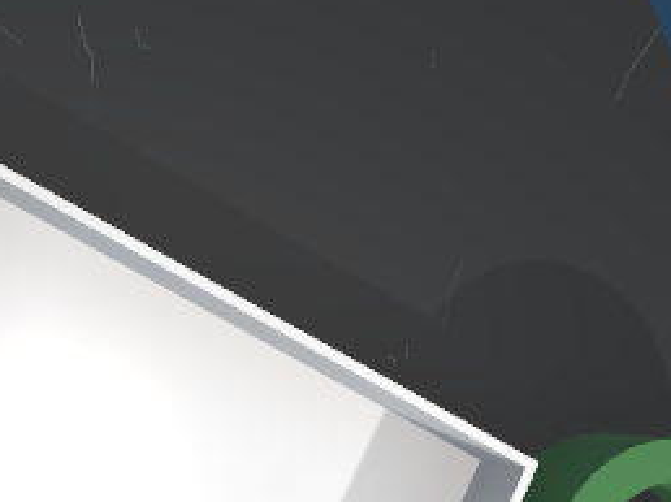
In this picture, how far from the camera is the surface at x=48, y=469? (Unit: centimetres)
32.9 centimetres from the camera.

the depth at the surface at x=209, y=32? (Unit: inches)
Estimated at 14.8 inches.

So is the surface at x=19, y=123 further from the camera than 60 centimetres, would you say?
no

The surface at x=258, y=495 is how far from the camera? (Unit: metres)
About 0.352 metres from the camera.

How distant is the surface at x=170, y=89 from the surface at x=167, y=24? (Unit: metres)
Close to 0.026 metres.

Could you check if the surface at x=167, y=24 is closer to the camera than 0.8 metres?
yes

